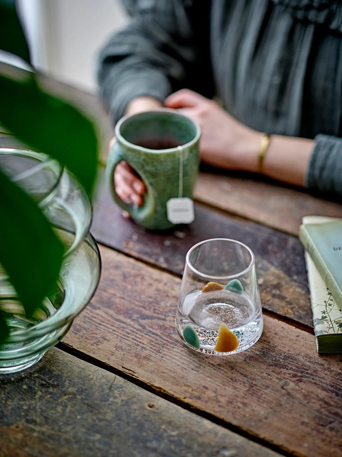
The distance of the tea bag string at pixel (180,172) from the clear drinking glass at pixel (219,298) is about 142 mm.
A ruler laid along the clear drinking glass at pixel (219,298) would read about 105 mm.
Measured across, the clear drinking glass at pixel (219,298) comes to 73 mm.
